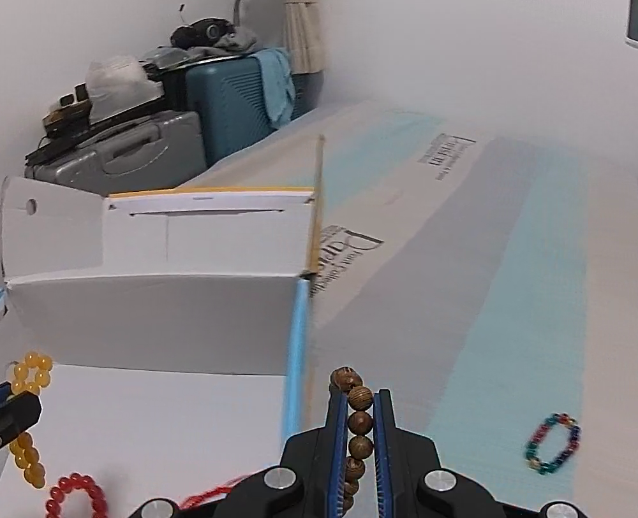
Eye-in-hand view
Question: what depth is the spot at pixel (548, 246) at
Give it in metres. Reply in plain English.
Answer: The z-distance from the camera to the spot at pixel (548, 246) is 0.591 m.

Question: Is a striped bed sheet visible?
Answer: Yes.

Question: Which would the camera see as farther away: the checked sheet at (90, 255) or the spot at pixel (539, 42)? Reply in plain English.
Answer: I can't answer that: there isn't a checked sheet in the photo.

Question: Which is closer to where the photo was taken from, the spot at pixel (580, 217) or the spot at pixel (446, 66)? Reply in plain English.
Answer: Weighing the spot at pixel (580, 217) against the spot at pixel (446, 66) for camera distance, the nearer is the spot at pixel (580, 217).

